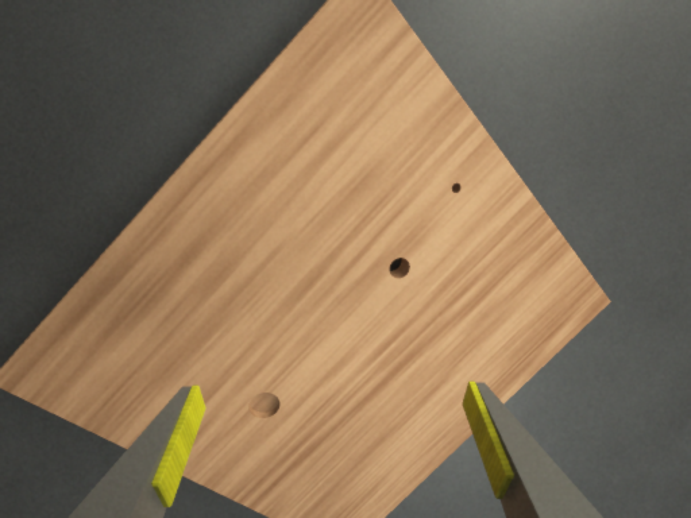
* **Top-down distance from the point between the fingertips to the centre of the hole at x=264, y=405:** 4 centimetres
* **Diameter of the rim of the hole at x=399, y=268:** 1 centimetre
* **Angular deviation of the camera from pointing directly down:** 21°
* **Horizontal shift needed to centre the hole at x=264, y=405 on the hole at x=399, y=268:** 8 centimetres
